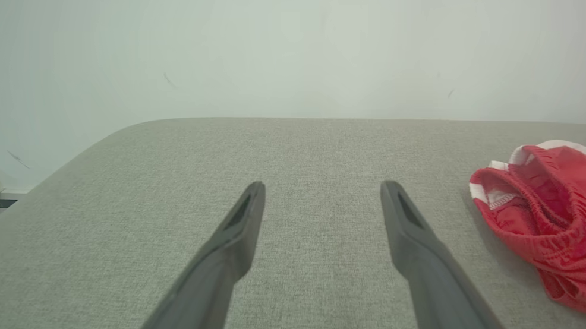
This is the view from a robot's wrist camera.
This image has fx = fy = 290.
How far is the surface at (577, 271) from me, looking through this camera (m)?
roughly 0.16 m

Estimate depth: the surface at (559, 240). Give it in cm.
roughly 16 cm

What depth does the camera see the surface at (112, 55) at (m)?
roughly 0.62 m

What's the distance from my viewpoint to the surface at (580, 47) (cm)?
roughly 52 cm

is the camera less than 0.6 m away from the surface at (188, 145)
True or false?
true

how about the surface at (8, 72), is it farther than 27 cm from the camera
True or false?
true

